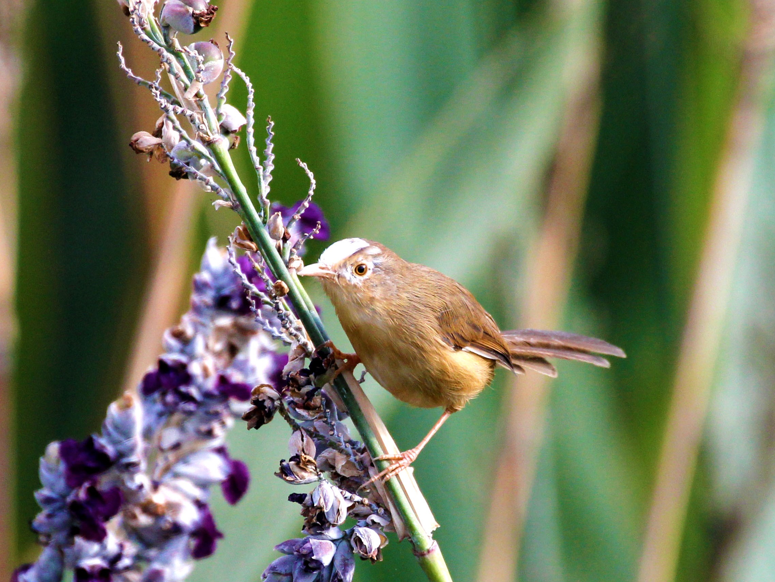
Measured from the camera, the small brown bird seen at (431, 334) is 369mm away.
